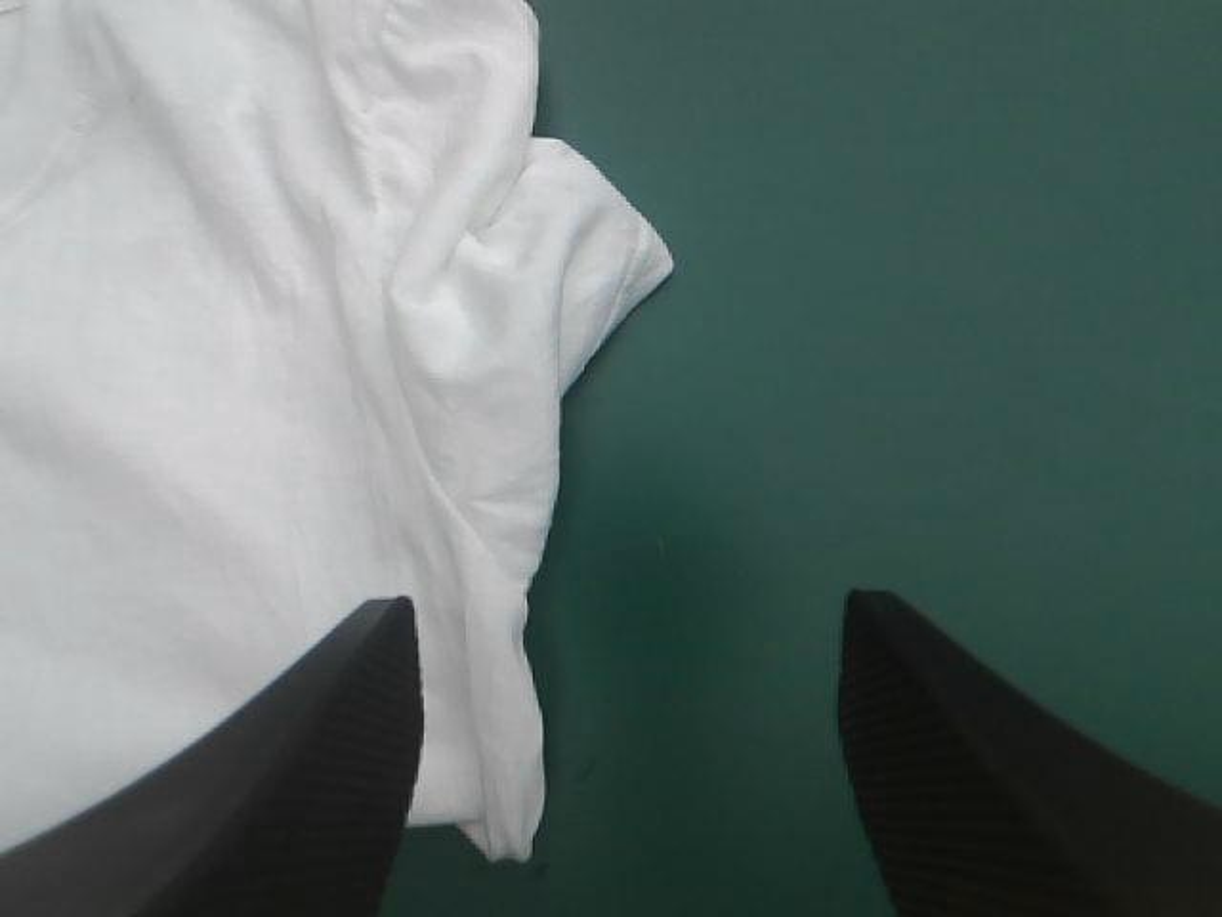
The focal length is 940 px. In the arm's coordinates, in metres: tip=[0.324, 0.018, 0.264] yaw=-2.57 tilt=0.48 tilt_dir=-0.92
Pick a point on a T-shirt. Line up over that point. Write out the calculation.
T-shirt: at (312, 291)
Spot straight below the gripper: (632, 581)
Gap right in the picture ≈ -0.105 m
Gap up in the picture ≈ 0.091 m
Picture right, in the arm's axes = (cos(yaw), sin(yaw)) = (cos(-2.57), sin(-2.57)) = (-0.841, -0.541)
Picture up, in the arm's axes = (-sin(yaw), cos(yaw)) = (0.541, -0.841)
Move = gap right × picture right + gap up × picture up = -0.105 × (-0.841, -0.541) + 0.091 × (0.541, -0.841) = (0.138, -0.020) m
Goal = tip + move = (0.324, 0.018) + (0.138, -0.020) = (0.462, -0.002) m
Distance to move = √(0.138² + (-0.020)²) = 0.139 m
Lined up before moving (within 0.02 m)? 0.139 ≥ 0.02, so no
